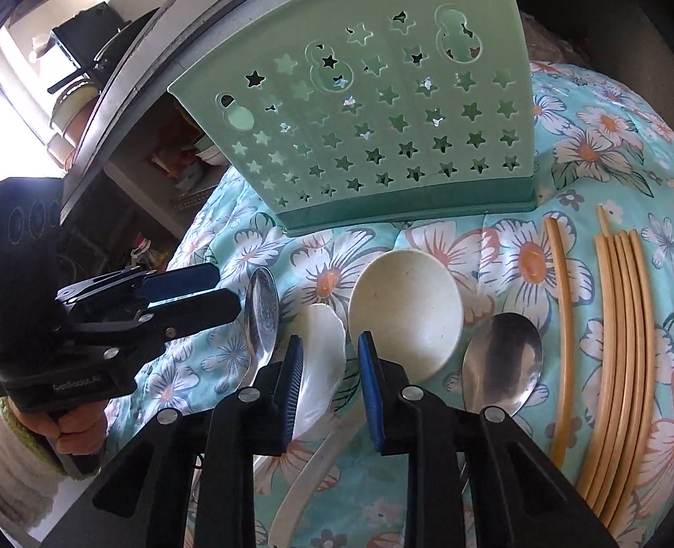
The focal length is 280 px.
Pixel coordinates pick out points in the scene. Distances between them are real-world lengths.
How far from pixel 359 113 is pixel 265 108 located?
5.1cm

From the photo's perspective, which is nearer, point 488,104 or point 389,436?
point 389,436

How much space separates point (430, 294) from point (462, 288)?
2.3cm

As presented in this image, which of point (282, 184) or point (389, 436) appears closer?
point (389, 436)

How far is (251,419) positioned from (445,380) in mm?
82

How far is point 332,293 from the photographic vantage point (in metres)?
0.157

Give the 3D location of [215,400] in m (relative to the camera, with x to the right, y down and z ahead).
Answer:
(-0.078, 0.082, 0.152)

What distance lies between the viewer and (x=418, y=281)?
4.60 inches

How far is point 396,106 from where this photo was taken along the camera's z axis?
11.2 centimetres

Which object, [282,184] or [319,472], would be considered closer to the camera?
[319,472]

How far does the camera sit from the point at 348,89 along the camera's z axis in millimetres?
110

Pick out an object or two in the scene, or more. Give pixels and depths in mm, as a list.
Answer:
- white spoon [320, 339]: 143 mm

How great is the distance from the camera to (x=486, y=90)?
0.091m

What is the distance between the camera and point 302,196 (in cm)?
18.1

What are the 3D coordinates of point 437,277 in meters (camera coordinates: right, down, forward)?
(0.042, 0.001, 0.110)

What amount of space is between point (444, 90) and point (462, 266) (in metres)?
0.086

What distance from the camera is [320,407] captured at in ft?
0.412

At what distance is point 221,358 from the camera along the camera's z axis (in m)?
0.170
